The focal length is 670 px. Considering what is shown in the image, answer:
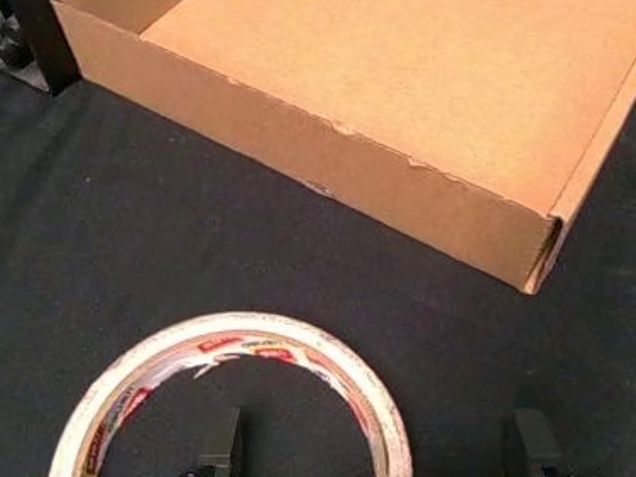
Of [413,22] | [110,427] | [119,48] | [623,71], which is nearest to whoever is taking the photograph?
[110,427]

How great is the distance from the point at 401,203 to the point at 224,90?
0.231ft

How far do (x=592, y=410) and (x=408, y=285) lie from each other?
2.58 inches

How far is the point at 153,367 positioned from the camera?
19.6 centimetres

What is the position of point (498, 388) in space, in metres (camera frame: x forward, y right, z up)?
(0.191, 0.052, -0.043)

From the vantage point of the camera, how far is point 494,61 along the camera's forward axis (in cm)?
26.8

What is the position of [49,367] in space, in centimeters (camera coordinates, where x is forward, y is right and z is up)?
(20.3, -8.0, -3.9)

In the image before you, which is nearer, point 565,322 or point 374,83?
point 565,322

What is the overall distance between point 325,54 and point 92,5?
92 mm

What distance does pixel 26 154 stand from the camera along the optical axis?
0.827 ft

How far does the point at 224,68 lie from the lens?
0.273 meters

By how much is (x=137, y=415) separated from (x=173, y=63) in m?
0.116

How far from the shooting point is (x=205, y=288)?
21.5cm

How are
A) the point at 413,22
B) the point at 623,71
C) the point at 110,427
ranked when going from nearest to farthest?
the point at 110,427
the point at 623,71
the point at 413,22

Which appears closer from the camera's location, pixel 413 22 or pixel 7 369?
pixel 7 369

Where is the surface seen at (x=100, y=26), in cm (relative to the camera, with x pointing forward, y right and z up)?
(23.8, -7.7, 7.5)

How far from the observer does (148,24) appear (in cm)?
28.9

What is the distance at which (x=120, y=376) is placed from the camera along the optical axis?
0.630 feet

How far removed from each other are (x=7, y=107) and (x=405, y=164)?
16.6 centimetres

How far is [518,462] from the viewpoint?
16.4 cm

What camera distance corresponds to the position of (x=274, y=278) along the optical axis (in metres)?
0.216

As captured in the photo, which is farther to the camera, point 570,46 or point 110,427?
point 570,46

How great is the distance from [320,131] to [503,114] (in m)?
0.083
